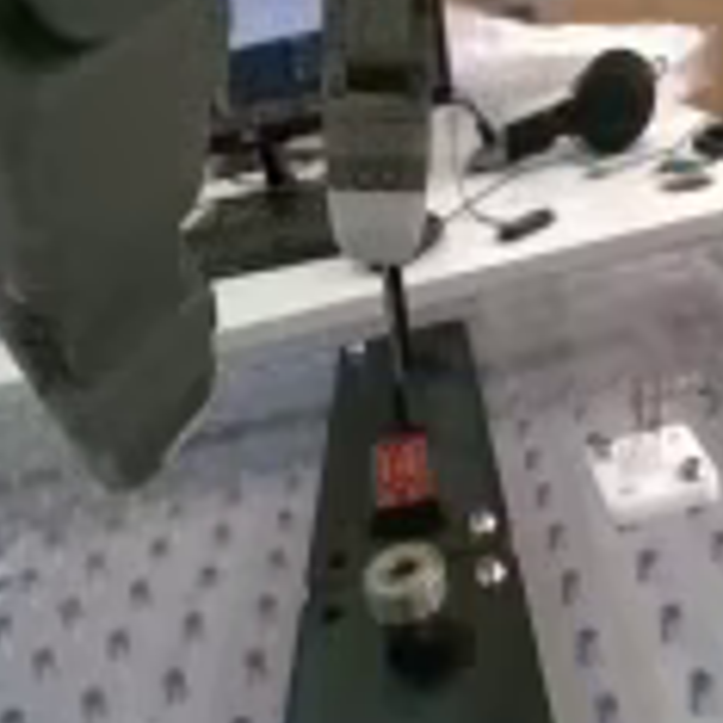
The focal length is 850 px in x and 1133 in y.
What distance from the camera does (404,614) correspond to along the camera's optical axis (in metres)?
0.237

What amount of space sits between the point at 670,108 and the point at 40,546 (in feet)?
3.416

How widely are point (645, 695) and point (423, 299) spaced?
0.581m

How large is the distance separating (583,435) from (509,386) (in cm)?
5.9

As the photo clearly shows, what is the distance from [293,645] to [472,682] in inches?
2.73

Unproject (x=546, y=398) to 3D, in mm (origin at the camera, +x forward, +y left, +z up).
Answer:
(369, -82, -12)

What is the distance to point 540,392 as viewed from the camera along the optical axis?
1.234ft

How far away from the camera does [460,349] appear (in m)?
0.423

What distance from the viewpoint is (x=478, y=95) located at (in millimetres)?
1151

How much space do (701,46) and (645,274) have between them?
2.722 ft

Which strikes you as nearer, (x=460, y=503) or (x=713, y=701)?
(x=713, y=701)

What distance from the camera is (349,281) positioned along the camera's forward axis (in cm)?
83.8

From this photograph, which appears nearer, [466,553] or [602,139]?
[466,553]

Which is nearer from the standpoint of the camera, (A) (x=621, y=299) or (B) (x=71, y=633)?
(B) (x=71, y=633)

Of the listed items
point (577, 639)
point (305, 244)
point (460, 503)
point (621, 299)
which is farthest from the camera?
point (305, 244)

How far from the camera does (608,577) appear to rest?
10.16 inches

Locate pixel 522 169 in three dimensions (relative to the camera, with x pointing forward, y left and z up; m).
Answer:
(1.075, -0.209, 0.187)

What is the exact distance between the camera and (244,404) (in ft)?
1.468

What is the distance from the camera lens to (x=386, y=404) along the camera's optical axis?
38.4cm

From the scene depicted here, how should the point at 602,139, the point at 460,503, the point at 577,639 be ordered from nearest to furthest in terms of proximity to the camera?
1. the point at 577,639
2. the point at 460,503
3. the point at 602,139

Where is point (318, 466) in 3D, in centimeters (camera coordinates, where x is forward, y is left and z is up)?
(36.9, 1.7, -3.3)

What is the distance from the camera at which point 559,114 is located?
1100mm

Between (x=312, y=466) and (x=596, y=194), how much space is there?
0.624m
